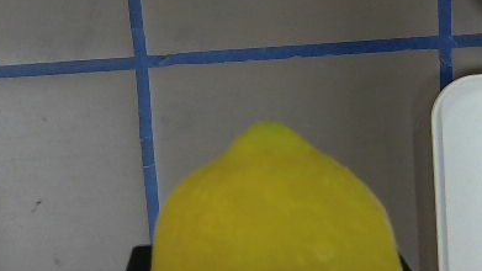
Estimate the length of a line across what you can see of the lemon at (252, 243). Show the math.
True size ≈ 5.5 cm
Edges: (154, 243), (395, 243)
Size in the image = 395 − 154 = 241 px
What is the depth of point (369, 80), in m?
0.45
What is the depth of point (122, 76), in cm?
45.6
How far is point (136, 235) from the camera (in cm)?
47.3
